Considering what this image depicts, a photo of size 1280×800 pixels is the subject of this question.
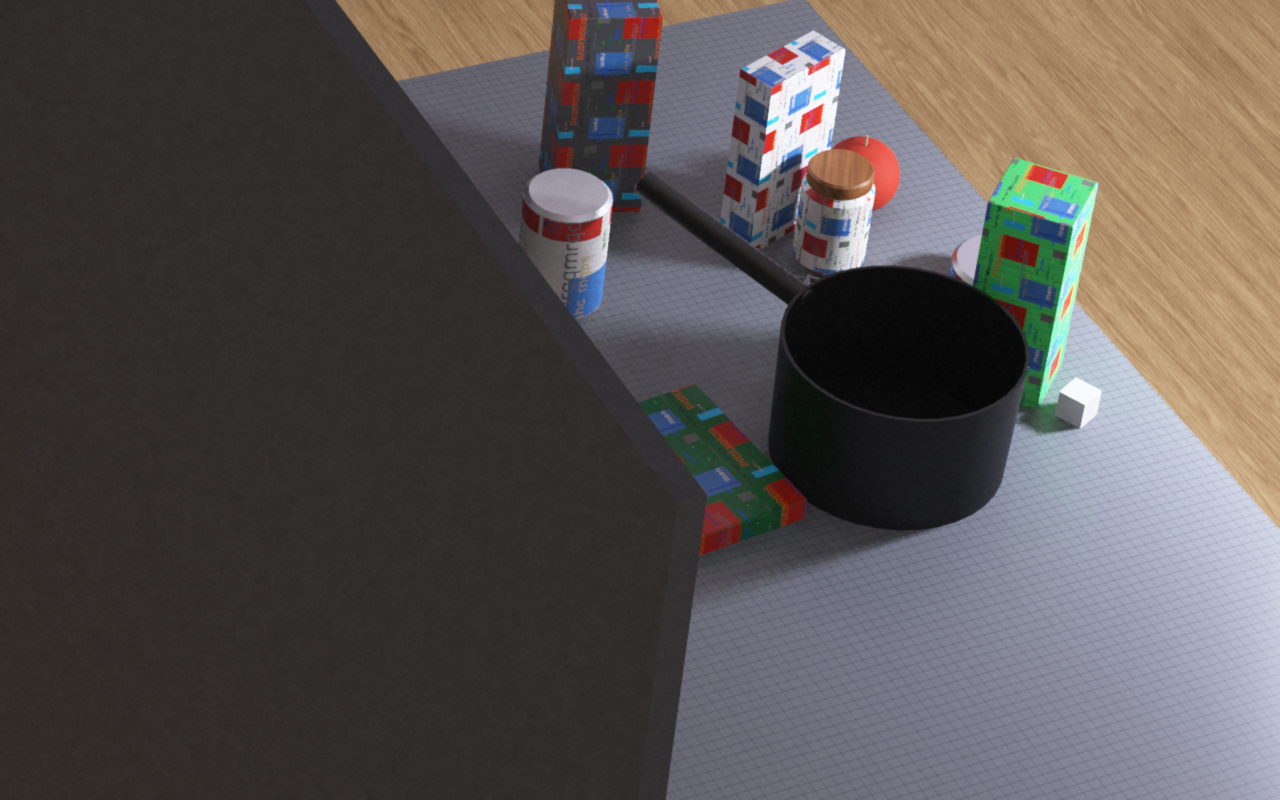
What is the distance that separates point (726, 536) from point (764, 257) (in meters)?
0.247

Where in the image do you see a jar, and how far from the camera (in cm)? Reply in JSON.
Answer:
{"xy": [834, 211], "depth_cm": 350.9}

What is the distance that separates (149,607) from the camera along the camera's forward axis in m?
3.452

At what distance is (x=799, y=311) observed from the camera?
335.5 centimetres

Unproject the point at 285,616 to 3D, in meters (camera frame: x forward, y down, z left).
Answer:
(3.138, 0.164, 0.268)

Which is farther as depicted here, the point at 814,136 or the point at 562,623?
the point at 814,136

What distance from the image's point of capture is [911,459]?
3.257 meters

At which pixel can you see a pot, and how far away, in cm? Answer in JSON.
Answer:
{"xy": [885, 368], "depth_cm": 344.6}

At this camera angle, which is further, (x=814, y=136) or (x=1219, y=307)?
(x=1219, y=307)

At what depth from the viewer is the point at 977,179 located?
509.3 centimetres

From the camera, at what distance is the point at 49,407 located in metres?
3.589

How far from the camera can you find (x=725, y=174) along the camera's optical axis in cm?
366.0

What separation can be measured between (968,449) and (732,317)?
1.028ft

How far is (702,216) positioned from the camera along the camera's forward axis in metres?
3.381

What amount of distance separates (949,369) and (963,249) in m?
0.160

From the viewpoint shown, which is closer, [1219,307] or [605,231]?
[605,231]

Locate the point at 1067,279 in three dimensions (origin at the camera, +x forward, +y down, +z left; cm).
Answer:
(337.8, -9.8, -34.8)

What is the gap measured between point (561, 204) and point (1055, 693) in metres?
0.594

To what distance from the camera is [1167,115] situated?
17.192 ft
